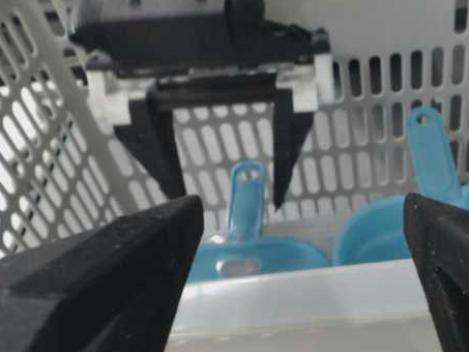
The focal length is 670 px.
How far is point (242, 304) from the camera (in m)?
0.21
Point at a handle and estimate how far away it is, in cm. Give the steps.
Location: (435, 170)
Endpoints: (412, 161), (450, 152)
Apparent size = sqrt((450 - 412)^2 + (161 - 152)^2) = 39 px
Actual size ≈ 2.4 cm
Distance = focal length * actual size / apparent size = 670 * 2.4 / 39 = 41.2 cm
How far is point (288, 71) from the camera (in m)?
0.35
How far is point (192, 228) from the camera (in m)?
0.15
